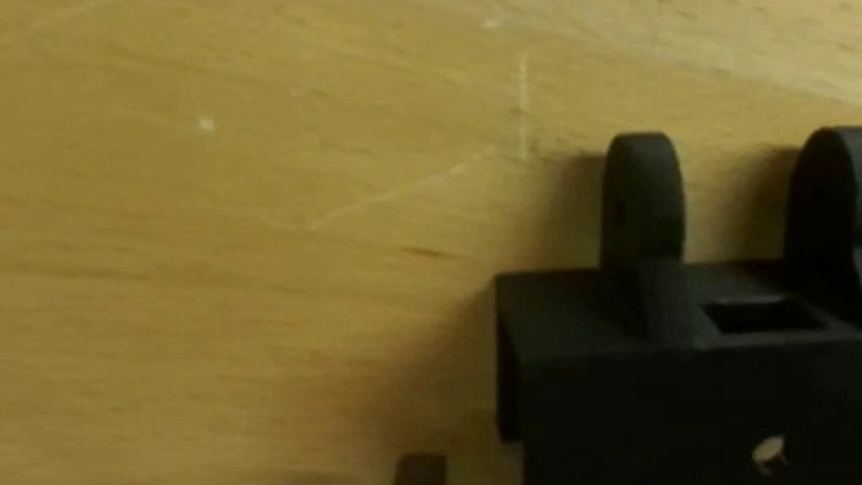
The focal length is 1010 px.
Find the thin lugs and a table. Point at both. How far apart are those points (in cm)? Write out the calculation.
Thin lugs: at (833, 196), depth ≈ 15.6 cm
Table: at (58, 372), depth ≈ 16.3 cm
Difference in the image plane ≈ 12.6 cm
Depth difference = 16.3 - 15.6 = 0.7 cm
Straight-line distance = √(difference in the image plane² + depth difference²) = √(12.6² + 0.7²) = 12.6 cm
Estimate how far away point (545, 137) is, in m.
0.160
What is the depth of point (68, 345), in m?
0.162
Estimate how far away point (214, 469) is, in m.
0.175
